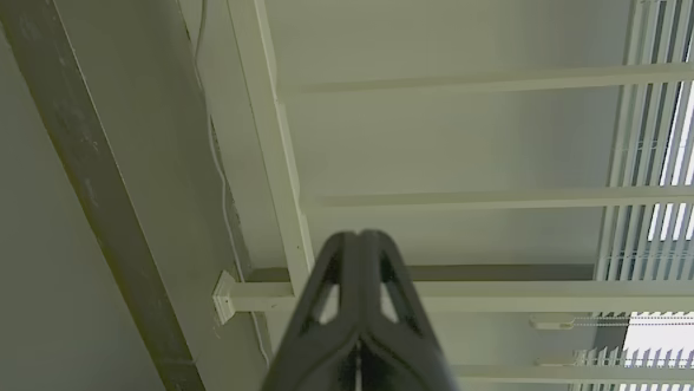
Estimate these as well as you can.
point <530, 82> distance from viewpoint - 710 millimetres
point <609, 7> distance from viewpoint - 884 millimetres
point <575, 95> distance from viewpoint - 962 millimetres
